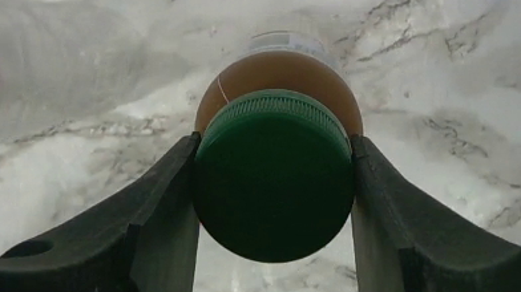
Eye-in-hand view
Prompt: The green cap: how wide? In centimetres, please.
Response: I'd put it at 3.9 cm.

